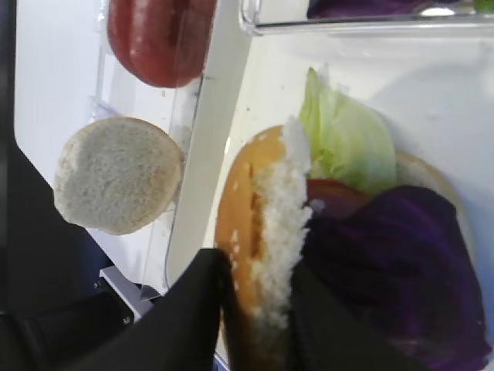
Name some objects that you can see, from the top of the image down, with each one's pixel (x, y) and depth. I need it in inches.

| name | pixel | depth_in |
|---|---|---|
| clear plastic container | [298, 11] | 7.8 |
| red tomato | [164, 43] | 9.0 |
| white tray | [69, 76] | 17.1 |
| clear plastic container | [434, 96] | 6.2 |
| green lettuce leaf | [351, 144] | 6.5 |
| white bread bun half | [412, 171] | 6.0 |
| white bread bun half | [116, 175] | 10.1 |
| red tomato | [338, 201] | 5.8 |
| purple cabbage leaf | [401, 264] | 5.1 |

